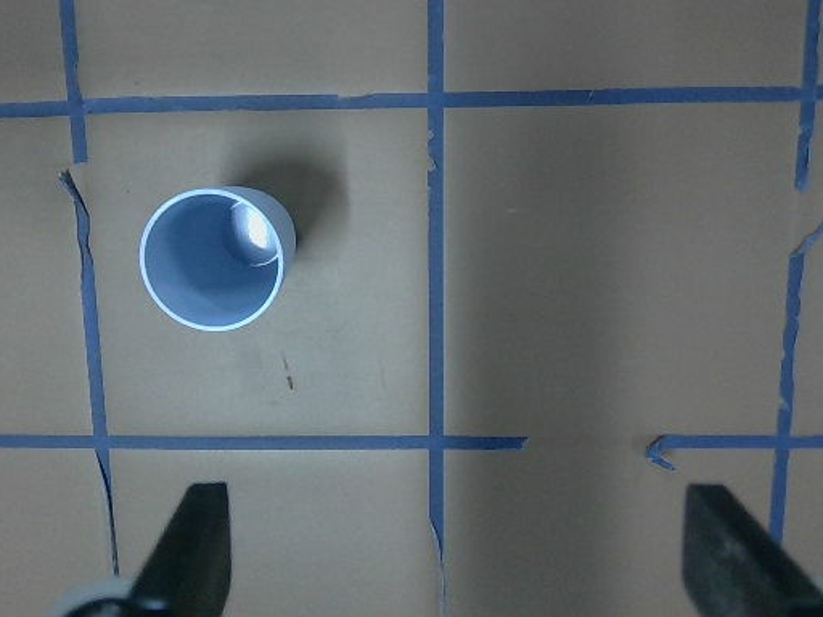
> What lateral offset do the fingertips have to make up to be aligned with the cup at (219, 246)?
13.2 centimeters left, approximately.
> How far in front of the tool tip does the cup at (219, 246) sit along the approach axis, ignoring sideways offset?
34.1 centimeters or so.
